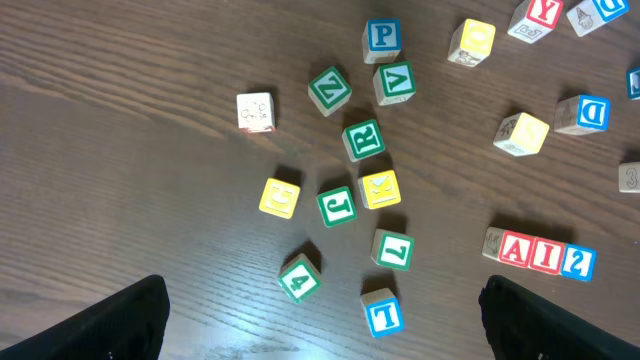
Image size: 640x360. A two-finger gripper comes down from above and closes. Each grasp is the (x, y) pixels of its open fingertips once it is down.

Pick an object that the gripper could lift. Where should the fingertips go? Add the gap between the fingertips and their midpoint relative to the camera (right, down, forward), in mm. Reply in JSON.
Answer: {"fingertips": [[480, 128], [539, 161]], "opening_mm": 69, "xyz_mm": [187, -35, 320]}

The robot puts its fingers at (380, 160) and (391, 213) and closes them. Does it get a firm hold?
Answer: Yes

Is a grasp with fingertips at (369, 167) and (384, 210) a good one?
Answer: Yes

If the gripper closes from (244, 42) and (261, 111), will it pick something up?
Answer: No

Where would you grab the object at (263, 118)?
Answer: [[232, 117], [286, 115]]

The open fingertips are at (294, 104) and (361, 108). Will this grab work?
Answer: Yes

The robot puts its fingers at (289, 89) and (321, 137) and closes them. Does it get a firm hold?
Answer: No

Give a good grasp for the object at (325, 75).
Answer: [[307, 112], [350, 79]]

